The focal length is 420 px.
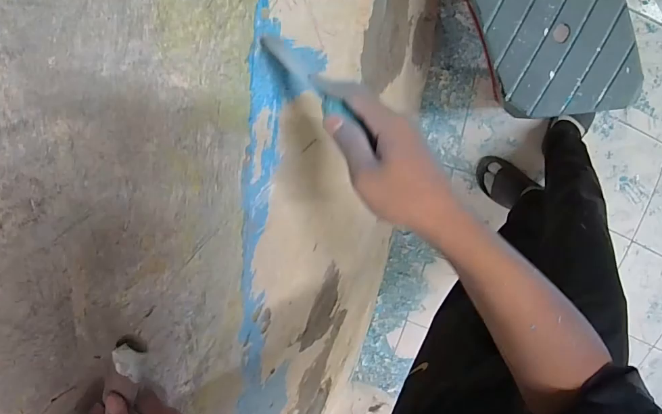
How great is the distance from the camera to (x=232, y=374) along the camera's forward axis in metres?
0.474

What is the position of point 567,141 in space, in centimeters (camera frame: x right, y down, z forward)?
(58.6, -17.4, 89.8)

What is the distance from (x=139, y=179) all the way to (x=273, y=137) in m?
0.176

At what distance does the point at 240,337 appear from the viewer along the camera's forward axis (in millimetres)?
468

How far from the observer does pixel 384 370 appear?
1.597m

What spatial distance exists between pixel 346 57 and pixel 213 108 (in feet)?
0.902

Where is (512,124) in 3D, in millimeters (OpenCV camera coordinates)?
(500, -233, 1051)

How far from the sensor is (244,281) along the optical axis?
432 millimetres

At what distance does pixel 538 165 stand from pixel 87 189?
1.113 meters

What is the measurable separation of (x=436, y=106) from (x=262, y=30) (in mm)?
878

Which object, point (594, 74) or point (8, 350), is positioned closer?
point (8, 350)

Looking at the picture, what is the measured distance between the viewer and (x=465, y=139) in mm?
1132

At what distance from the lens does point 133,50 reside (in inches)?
8.38

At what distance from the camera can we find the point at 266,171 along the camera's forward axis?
410 mm

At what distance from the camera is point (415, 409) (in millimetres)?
558

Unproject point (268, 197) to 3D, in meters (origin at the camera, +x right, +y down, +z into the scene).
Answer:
(-0.064, -0.010, 0.429)

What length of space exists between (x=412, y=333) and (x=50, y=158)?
146.1cm

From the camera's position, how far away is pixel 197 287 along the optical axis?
0.347 meters

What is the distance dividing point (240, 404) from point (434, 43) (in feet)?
3.178
